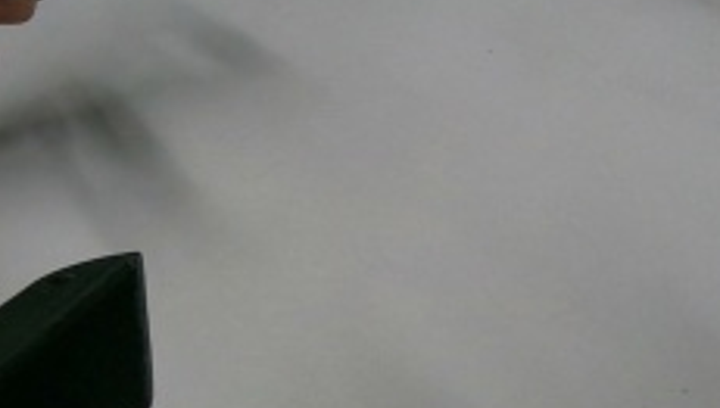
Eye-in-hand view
Give the depth of the spot at pixel [219, 60] relative to the camera. Give it in cm. Round it. Format: JSON
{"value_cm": 39}

Identify the one closer to the camera: the spot at pixel [222, 23] or the spot at pixel [587, 35]. Format: JSON
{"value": "spot at pixel [587, 35]"}

how far past the spot at pixel [51, 372] is the spot at pixel [475, 160], depth-wise
Give it in cm. Round it. Format: JSON
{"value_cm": 20}

Is the gap between the camera and the spot at pixel [85, 387] smaller than 3 cm? Format: JSON
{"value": false}

The spot at pixel [319, 141] closer than 13 cm to the lens? Format: JSON
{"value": false}

